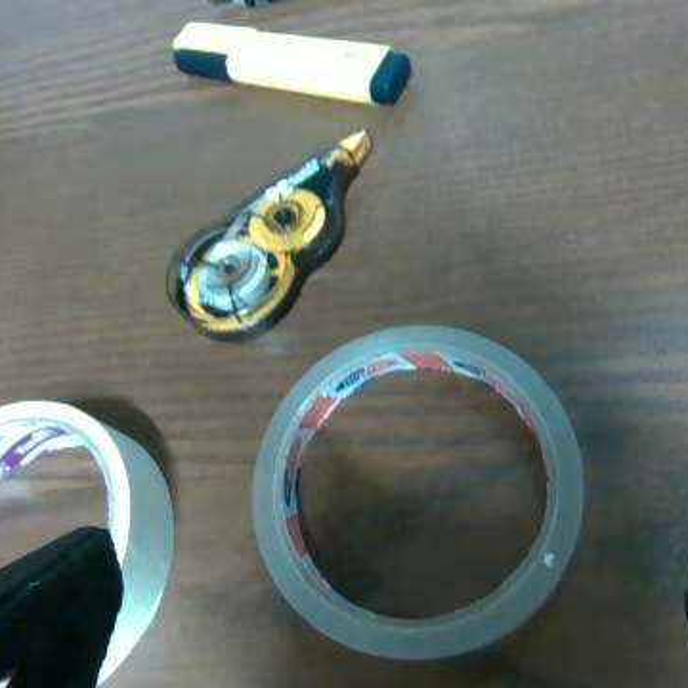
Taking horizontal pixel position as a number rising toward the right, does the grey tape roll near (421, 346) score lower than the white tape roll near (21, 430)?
no
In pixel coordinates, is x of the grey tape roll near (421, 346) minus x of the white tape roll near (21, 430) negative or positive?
positive
